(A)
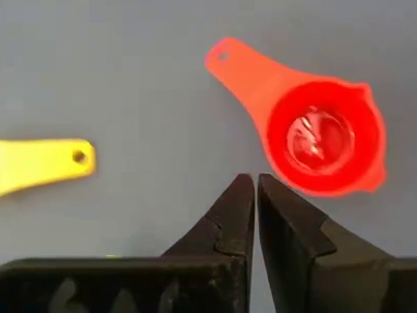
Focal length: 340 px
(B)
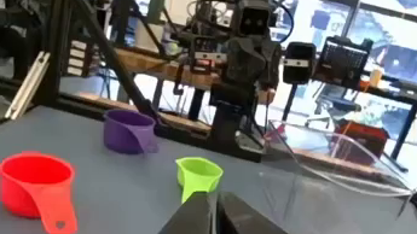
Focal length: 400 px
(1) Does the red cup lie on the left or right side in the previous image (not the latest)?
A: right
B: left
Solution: A: right
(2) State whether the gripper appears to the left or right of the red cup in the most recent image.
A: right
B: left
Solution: A: right
